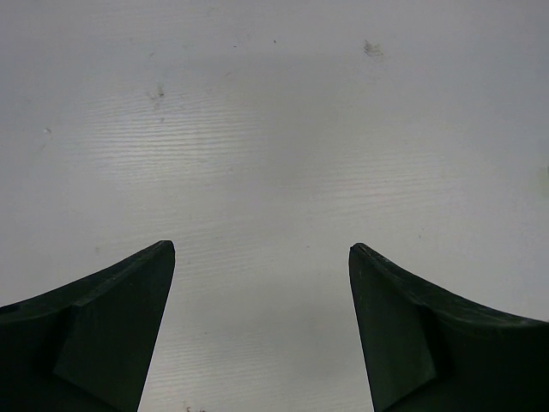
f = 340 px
Does the gap between the lens and the spot at pixel (163,17) exceed 20 cm?
(A) Yes (B) No
(A)
How long would a straight line from the spot at pixel (191,166) to the spot at pixel (424,148) be?
(A) 21.1 cm (B) 36.7 cm
(A)
Please report the distance between the lens and the spot at pixel (247,113).
(A) 58.2 cm (B) 7.2 cm (C) 14.4 cm (D) 29.0 cm
(D)
does the spot at pixel (191,166) exceed 10 cm in distance from the camera
(A) Yes (B) No
(A)
What's the z-distance of the spot at pixel (475,257) from the camera?
(A) 31.3 cm (B) 44.0 cm
(A)
distance from camera to the spot at pixel (241,114)?
(A) 117.8 cm (B) 46.2 cm (C) 28.9 cm (D) 73.8 cm
(C)
